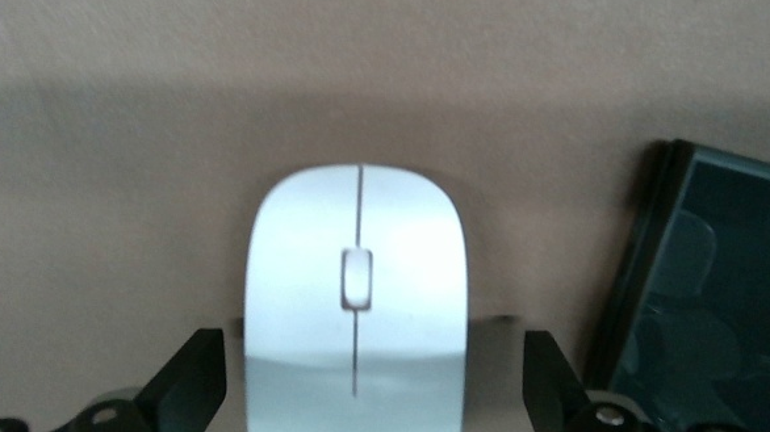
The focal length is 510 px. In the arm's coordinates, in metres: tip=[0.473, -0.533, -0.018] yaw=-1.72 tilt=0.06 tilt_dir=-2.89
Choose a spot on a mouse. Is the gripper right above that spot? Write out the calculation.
Mouse: at (356, 298)
Spot straight below the gripper: (374, 359)
Gap right in the picture: about -0.001 m
Gap up in the picture: about 0.036 m
Picture right, in the arm's axes = (cos(yaw), sin(yaw)) = (cos(-1.72), sin(-1.72)) = (-0.149, -0.989)
Picture up, in the arm's axes = (-sin(yaw), cos(yaw)) = (0.989, -0.149)
Move = gap right * picture right + gap up * picture up = -0.001 * (-0.149, -0.989) + 0.036 * (0.989, -0.149) = (0.036, -0.004) m
New position = tip + move = (0.473, -0.533) + (0.036, -0.004) = (0.509, -0.537) m
Length of the move = sqrt(0.036^2 + (-0.004)^2) = 0.036 m
Lined up (within 0.02 m)? 0.036 >= 0.02, so no
